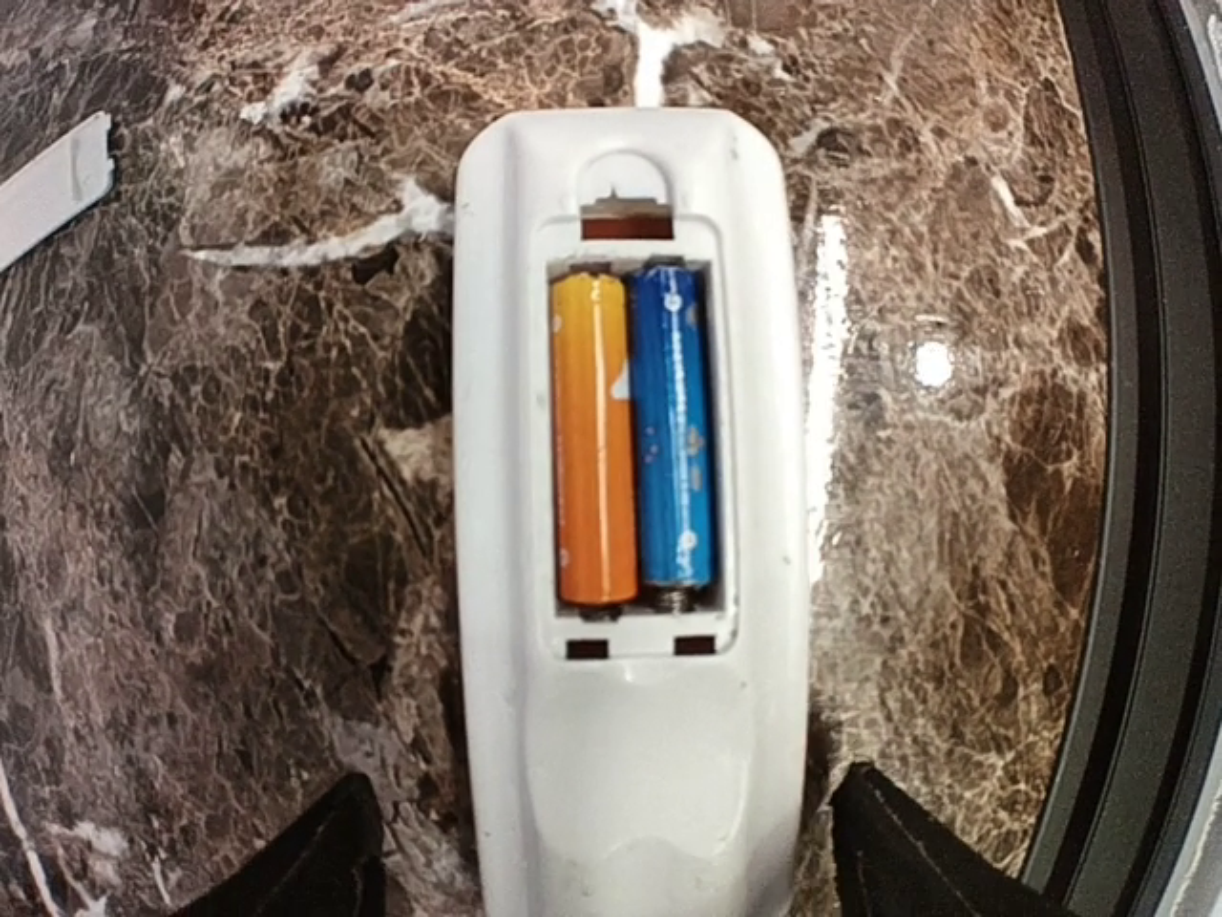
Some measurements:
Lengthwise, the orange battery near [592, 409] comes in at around 4.2 centimetres.
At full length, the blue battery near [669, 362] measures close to 4.4 centimetres.
